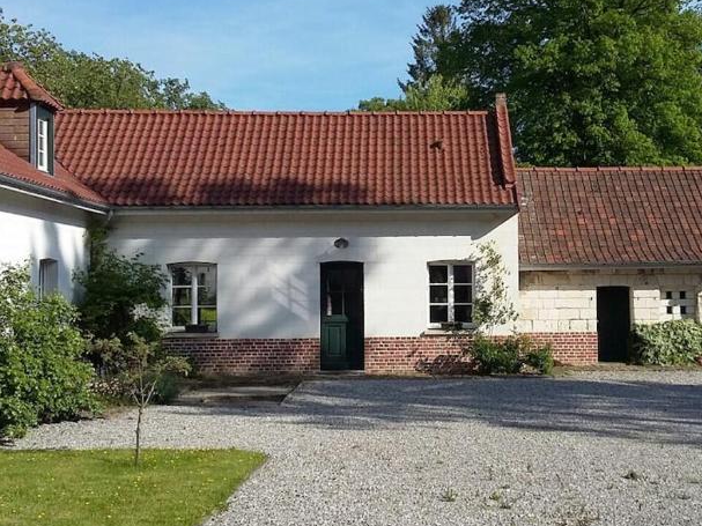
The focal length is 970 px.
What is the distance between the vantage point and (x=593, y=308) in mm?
20834

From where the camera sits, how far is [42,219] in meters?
17.0

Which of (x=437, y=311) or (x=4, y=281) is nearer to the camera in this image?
(x=4, y=281)

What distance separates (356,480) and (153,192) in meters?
11.9

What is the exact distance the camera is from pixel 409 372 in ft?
64.6

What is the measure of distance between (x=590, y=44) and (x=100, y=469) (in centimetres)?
2306

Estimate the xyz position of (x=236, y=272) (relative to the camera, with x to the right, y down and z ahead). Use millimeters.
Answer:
(-2262, 181, 19714)

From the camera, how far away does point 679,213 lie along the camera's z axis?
72.0 ft

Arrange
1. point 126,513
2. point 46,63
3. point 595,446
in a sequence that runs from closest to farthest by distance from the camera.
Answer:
point 126,513 < point 595,446 < point 46,63

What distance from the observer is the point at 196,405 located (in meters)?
15.6

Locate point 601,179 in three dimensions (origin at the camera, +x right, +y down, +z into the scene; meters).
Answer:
(6.13, -2.04, 23.35)

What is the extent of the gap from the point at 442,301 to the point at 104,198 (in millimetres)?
7042

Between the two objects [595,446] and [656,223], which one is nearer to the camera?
[595,446]

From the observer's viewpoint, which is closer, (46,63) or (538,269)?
(538,269)

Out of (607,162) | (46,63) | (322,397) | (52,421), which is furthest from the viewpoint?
(46,63)

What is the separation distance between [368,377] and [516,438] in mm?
7462

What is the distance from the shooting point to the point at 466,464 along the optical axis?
404 inches

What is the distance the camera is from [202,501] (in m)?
8.41

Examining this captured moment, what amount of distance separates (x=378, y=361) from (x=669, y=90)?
1549cm

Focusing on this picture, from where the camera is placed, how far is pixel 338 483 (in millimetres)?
9261

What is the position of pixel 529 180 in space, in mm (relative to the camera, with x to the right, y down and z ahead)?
(4313, -1990, 23307)

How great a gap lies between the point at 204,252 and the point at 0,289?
7.22m

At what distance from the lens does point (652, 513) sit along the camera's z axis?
7.85m
